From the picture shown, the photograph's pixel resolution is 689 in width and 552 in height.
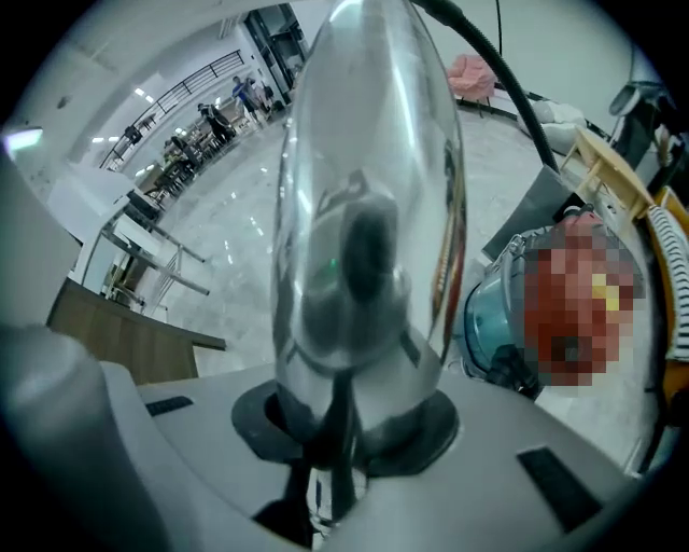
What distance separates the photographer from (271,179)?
54.70 inches

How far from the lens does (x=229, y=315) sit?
0.760 m

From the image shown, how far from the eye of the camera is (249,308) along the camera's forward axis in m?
0.740

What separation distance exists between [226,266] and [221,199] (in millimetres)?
1390

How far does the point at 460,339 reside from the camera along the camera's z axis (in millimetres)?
384

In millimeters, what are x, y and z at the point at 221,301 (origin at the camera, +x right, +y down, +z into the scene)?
(-732, 152, 827)

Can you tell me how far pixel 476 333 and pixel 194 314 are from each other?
145.9 cm

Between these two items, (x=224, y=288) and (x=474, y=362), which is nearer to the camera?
(x=474, y=362)

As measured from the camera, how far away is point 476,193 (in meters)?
0.677

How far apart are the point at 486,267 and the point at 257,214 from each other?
1.443 metres

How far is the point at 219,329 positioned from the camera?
73.9 cm

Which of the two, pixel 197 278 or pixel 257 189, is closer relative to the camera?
pixel 197 278

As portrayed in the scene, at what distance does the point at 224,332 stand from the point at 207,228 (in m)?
1.356

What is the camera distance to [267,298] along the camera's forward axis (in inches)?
28.99

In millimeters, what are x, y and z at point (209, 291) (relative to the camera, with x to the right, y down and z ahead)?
(-905, 106, 906)

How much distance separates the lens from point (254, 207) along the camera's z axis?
121.3 cm

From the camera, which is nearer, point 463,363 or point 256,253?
point 463,363
